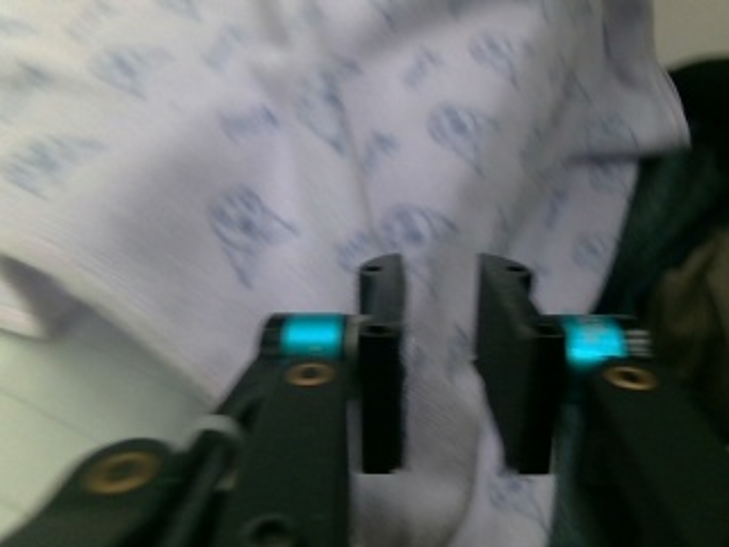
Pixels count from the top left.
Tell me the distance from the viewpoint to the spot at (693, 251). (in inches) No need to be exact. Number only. 10
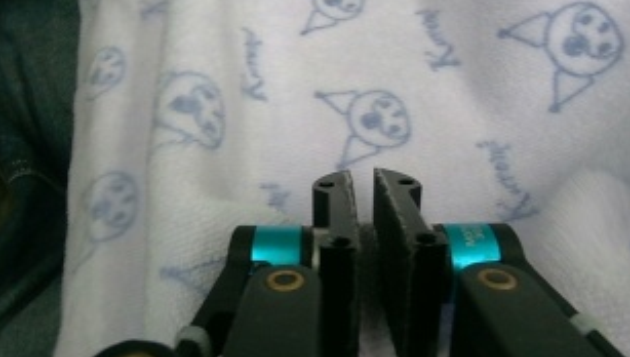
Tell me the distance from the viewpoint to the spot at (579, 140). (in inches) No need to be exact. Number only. 6
